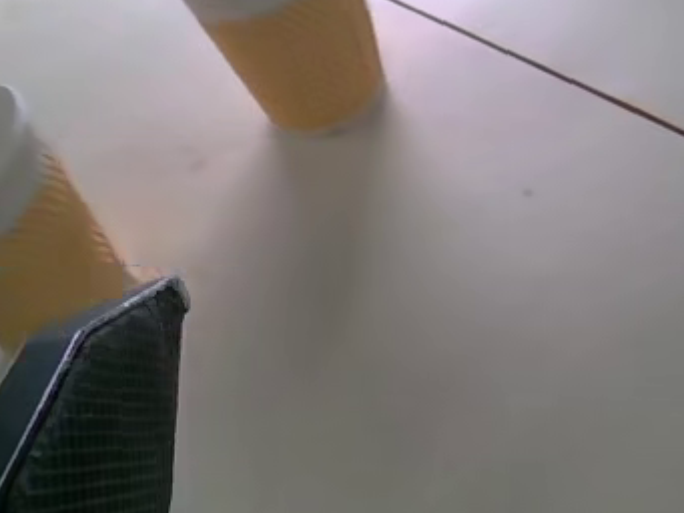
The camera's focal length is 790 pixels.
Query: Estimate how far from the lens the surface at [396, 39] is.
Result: It's about 14.3in away.
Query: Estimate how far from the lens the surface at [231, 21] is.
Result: It's about 11.2in away.
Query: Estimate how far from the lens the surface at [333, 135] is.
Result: It's about 13.1in away.
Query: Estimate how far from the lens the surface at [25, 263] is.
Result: It's about 10.3in away.
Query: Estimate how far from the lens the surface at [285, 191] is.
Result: It's about 12.6in away.
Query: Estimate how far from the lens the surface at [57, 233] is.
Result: It's about 10.6in away.
